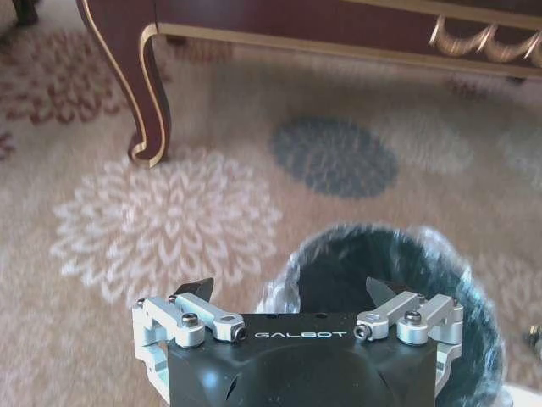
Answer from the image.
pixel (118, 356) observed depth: 19.5 inches
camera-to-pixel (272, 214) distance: 29.2 inches
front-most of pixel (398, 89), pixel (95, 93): pixel (95, 93)
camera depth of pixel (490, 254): 30.0 inches
